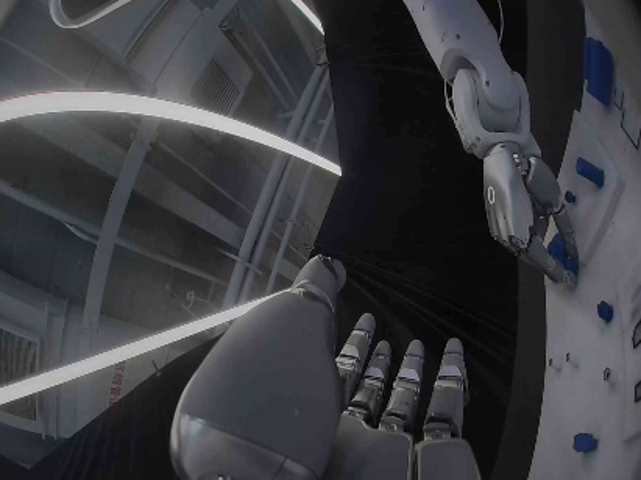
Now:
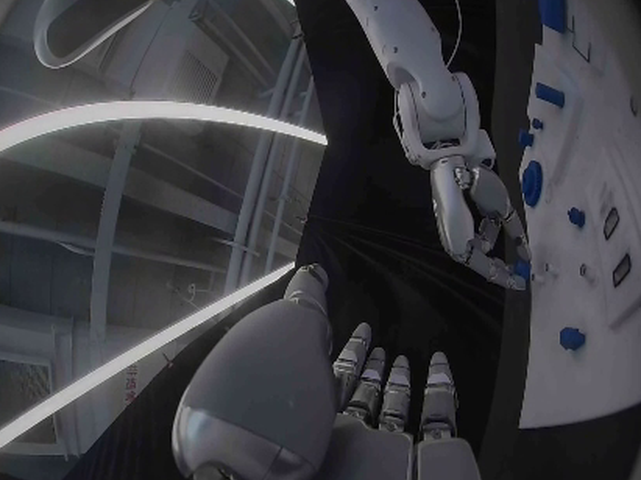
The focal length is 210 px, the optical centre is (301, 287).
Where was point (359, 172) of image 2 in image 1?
[370, 208]
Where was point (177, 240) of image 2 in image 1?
[181, 245]
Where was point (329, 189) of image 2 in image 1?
[339, 221]
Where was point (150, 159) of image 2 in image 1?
[164, 159]
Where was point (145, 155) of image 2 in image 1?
[160, 153]
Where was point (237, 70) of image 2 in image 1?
[260, 87]
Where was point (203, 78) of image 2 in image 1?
[226, 89]
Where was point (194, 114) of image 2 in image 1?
[213, 123]
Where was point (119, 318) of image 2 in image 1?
[114, 311]
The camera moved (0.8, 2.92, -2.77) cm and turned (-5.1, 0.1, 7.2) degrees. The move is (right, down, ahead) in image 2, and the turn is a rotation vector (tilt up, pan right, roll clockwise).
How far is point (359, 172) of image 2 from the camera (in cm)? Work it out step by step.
In image 1: (370, 208)
Lens distortion: too large to triangulate
Depth ~ 138.5 cm
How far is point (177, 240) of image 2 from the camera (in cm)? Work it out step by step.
In image 1: (181, 245)
Lens distortion: too large to triangulate
Depth ~ 206.0 cm
